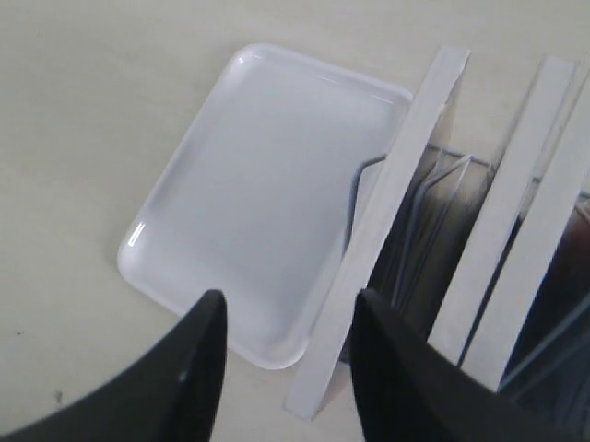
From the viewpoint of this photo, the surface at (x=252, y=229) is 402 mm away.
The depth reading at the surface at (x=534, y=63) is 386 mm.
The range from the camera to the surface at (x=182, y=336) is 90 mm.
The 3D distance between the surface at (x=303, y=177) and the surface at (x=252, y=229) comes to 66 mm.
